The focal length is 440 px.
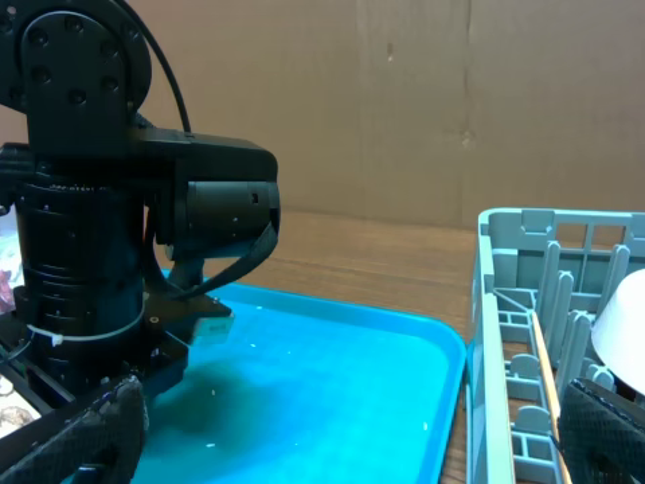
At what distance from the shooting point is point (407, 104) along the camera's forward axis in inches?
22.98

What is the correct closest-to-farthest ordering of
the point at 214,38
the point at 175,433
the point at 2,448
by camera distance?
the point at 2,448
the point at 175,433
the point at 214,38

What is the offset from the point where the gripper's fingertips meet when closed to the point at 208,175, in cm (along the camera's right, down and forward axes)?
(-6.5, -6.9, 13.9)

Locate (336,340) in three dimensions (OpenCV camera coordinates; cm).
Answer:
(1.4, 9.3, 40.9)

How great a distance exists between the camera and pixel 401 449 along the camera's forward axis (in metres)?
0.295

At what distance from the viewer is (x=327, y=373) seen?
370mm

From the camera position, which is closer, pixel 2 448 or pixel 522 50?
pixel 2 448

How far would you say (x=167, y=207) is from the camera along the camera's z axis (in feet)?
0.758

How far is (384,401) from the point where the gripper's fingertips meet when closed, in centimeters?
26.1

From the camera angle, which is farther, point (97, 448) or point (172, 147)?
point (172, 147)

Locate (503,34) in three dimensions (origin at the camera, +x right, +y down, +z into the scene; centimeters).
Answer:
(21.4, -24.5, 49.8)

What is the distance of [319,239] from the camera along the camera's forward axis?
629mm

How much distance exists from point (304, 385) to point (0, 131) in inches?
36.36

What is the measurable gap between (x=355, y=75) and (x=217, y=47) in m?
0.239

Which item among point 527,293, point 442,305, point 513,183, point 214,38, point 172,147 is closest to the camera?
point 172,147

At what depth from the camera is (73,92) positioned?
18.7 centimetres

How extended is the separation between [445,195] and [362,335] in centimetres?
28.9

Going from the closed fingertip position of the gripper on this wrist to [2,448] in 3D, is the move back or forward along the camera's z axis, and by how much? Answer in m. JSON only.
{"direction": "back", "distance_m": 0.029}

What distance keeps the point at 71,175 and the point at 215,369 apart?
9.10 inches

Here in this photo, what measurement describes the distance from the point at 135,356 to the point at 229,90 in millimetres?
546

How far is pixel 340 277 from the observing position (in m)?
0.525

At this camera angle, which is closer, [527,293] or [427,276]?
[527,293]

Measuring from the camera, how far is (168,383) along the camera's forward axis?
0.268 metres

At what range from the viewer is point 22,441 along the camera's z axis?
0.222ft

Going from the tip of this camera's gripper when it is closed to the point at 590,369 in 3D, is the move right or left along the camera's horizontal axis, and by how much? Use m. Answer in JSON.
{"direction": "right", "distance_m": 0.179}

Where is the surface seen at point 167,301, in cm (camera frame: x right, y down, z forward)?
(-10.0, 3.9, 29.0)

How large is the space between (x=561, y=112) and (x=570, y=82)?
0.034 m
